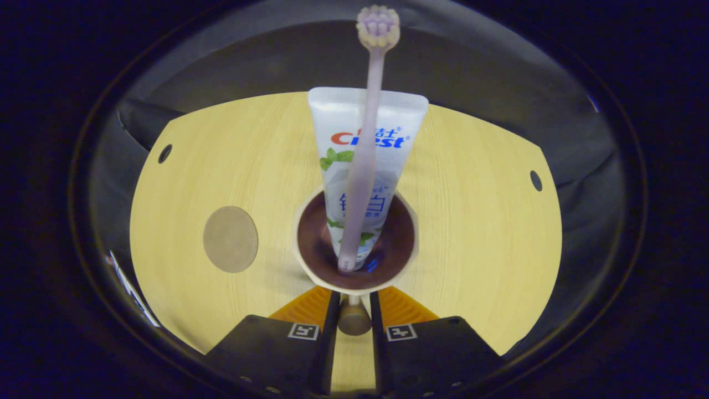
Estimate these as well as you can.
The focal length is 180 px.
(1) Please tell me the depth of the wooden desktop at (471, 221) as seen from the camera. (Unit: cm) Digits only.
Solution: 25.0
(2) i need the depth for the round brown coaster at (230, 239)
(Unit: cm) Digits only.
Solution: 22.2
(3) Camera distance of the surface at (483, 274) in cm? Digits only.
Solution: 23.0
(4) Work out how far the surface at (200, 229) is from the camera's viewpoint. (Unit: cm) Digits only.
Solution: 23.1
(5) What's the depth to the surface at (467, 112) in cm? Digits only.
Solution: 30.0
